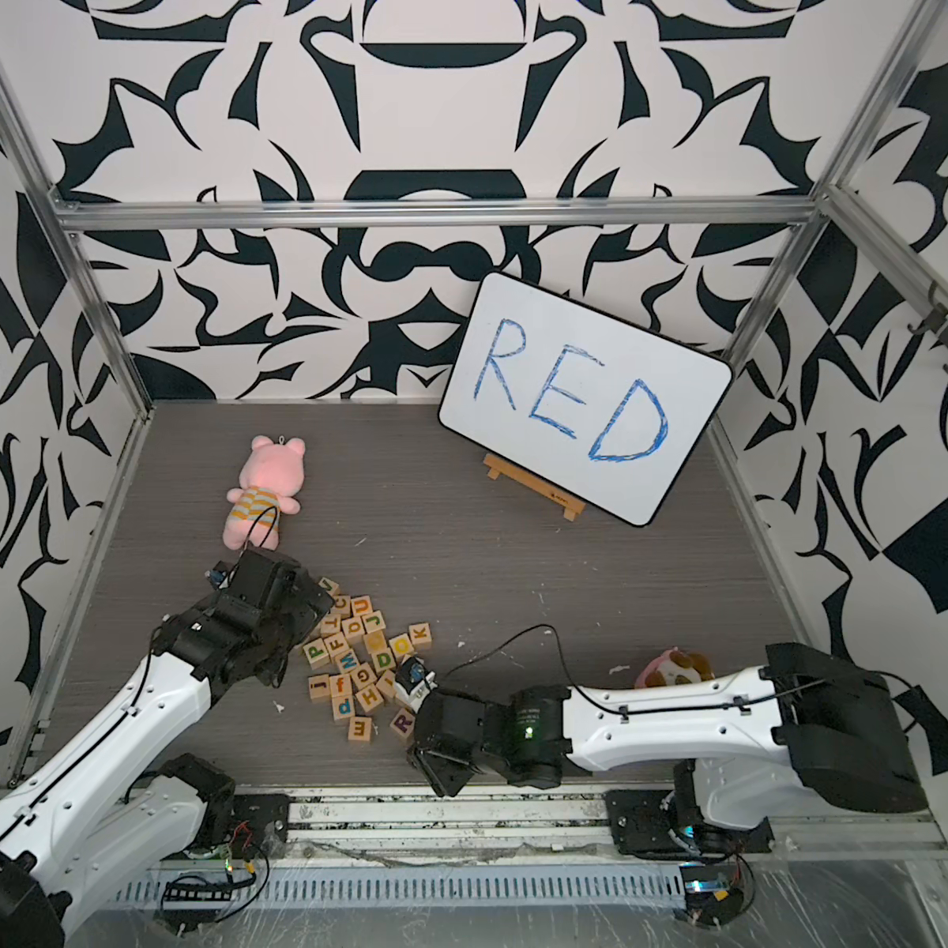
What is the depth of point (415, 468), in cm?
110.1
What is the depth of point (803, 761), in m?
0.42
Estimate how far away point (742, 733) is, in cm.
45.1
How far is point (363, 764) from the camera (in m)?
0.81
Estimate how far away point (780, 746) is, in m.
0.44
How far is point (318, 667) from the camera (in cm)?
88.1
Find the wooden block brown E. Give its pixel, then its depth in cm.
(359, 728), 81.0 cm
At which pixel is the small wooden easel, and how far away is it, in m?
(573, 505), 1.019 m
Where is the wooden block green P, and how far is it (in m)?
(316, 652), 0.874 m
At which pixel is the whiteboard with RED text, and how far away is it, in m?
(611, 411), 0.951 m
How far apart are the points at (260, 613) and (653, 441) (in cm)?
65.2
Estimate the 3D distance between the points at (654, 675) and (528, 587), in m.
0.22
